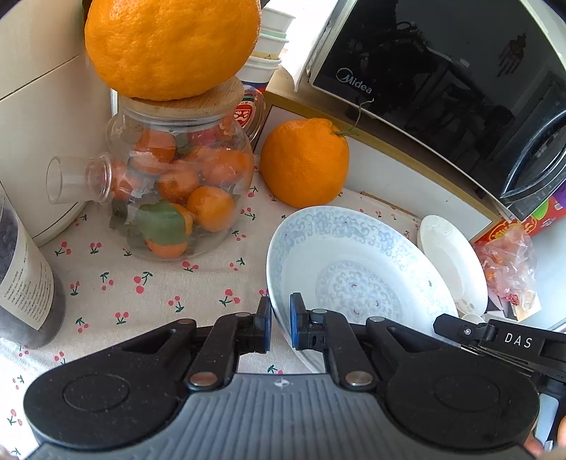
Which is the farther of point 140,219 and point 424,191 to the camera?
point 424,191

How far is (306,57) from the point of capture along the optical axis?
0.723 ft

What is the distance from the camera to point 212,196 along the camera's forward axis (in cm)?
19.8

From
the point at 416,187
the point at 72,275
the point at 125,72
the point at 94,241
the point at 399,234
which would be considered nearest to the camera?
the point at 125,72

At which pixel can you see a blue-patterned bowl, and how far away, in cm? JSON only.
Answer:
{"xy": [353, 268], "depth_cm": 21.7}

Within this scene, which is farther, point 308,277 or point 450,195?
point 450,195

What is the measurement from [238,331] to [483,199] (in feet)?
1.686

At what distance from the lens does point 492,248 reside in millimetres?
525

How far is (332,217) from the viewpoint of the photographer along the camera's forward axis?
225 mm

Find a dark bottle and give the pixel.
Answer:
[25,279]

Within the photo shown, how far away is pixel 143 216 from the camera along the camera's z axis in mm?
170

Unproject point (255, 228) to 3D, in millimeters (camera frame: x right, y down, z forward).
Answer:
(-24, -12, 254)

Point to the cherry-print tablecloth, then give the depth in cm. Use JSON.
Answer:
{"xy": [117, 283], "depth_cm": 17.5}

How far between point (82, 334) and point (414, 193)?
0.449 metres

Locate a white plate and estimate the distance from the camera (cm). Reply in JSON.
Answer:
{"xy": [452, 262], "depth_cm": 37.3}

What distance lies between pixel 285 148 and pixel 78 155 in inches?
7.30

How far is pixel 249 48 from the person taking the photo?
4.34 inches

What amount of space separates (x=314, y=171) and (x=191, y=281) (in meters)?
0.150

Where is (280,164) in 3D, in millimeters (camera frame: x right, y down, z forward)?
(0, -76, 255)

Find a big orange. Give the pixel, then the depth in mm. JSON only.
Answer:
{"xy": [169, 46], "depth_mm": 78}

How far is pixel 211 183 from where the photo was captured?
0.193 metres

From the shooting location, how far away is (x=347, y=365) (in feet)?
0.214
